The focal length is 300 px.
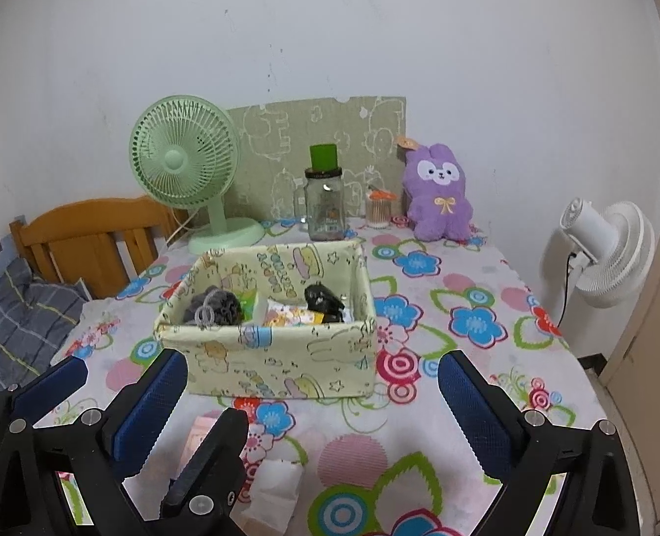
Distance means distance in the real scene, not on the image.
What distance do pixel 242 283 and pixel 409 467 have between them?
28.2 cm

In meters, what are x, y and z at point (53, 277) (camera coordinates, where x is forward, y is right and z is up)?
(0.843, -1.106, -0.043)

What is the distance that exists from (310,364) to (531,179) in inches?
28.53

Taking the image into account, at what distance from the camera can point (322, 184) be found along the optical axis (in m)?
0.541

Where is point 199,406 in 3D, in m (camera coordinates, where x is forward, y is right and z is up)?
(0.265, -0.131, -0.142)

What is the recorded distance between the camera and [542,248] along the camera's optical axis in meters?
0.714

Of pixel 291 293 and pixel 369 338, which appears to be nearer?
pixel 369 338

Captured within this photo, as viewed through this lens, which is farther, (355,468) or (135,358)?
(135,358)

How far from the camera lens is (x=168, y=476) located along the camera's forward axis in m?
0.191

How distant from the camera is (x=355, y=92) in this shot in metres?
0.574

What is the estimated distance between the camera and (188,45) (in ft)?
1.680

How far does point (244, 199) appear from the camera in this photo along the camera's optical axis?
0.706 m

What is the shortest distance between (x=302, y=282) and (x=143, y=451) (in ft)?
1.015

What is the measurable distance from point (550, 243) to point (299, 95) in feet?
2.541

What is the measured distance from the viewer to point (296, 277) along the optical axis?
14.43 inches

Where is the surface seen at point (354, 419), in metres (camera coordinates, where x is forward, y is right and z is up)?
(0.252, 0.024, -0.138)

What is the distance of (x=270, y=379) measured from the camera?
0.835ft

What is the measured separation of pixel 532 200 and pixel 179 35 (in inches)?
38.36

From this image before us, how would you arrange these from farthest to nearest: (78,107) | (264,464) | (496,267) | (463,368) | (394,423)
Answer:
(78,107)
(496,267)
(394,423)
(264,464)
(463,368)

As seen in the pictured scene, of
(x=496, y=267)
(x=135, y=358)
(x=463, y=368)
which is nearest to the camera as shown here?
(x=463, y=368)

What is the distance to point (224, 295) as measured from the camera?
270 millimetres

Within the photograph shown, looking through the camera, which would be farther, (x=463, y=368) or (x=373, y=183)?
(x=373, y=183)

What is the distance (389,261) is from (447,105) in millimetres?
391
